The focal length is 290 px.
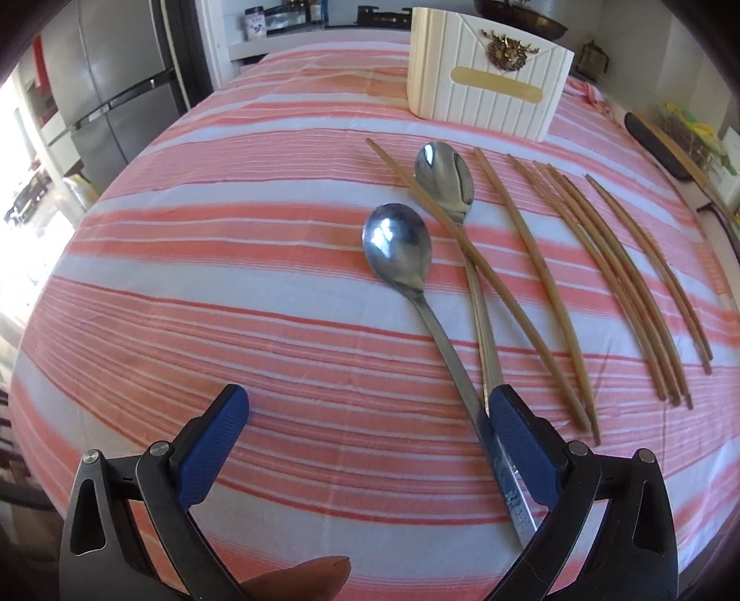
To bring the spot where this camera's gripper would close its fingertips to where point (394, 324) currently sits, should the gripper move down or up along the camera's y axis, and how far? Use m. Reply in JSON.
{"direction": "up", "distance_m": 0.026}

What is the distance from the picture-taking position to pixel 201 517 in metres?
0.081

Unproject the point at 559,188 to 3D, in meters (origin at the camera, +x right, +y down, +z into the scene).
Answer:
(0.167, -0.102, 0.192)

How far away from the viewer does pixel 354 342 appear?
0.412 feet

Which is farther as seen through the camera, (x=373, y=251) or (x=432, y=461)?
(x=373, y=251)

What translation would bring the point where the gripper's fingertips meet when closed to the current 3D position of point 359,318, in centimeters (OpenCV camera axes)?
(-0.3, -2.9, 0.1)

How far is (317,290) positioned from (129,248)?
160 millimetres

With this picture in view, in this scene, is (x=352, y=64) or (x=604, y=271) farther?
(x=352, y=64)

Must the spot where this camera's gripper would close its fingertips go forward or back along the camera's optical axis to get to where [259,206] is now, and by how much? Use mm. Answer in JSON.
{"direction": "forward", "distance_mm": 41}

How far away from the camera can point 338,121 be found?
0.765ft

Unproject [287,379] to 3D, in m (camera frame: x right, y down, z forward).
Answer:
(-0.034, 0.031, 0.116)

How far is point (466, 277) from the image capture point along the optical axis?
0.145 m

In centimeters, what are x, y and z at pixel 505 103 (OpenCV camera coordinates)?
(13.8, -20.1, 20.6)

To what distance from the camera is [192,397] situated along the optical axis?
11.0 centimetres

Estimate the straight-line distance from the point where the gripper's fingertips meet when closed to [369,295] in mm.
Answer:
41

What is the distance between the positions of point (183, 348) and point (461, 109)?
11.95 inches

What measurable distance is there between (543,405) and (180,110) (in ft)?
3.380

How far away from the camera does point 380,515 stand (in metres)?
0.088

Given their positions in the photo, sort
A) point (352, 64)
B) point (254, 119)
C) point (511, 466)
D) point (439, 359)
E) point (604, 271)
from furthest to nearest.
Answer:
point (352, 64)
point (254, 119)
point (604, 271)
point (439, 359)
point (511, 466)

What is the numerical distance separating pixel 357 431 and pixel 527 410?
0.214 feet

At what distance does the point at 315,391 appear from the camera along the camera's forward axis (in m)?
0.114

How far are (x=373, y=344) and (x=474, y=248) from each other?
7.8 centimetres

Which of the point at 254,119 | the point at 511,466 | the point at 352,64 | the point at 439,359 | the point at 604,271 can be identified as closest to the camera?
the point at 511,466

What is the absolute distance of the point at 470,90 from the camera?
0.667 ft

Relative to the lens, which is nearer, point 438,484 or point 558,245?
point 438,484

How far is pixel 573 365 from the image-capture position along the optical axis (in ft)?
0.386

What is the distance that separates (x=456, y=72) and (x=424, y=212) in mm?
168
